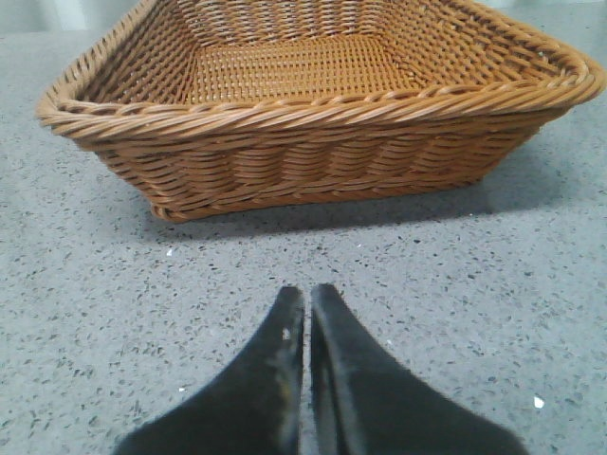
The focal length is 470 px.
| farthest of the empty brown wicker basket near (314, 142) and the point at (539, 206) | The point at (539, 206). |
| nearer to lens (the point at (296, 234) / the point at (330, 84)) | The point at (296, 234). |
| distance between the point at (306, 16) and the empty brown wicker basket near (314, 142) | 31 cm. |
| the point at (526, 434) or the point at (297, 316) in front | The point at (297, 316). |
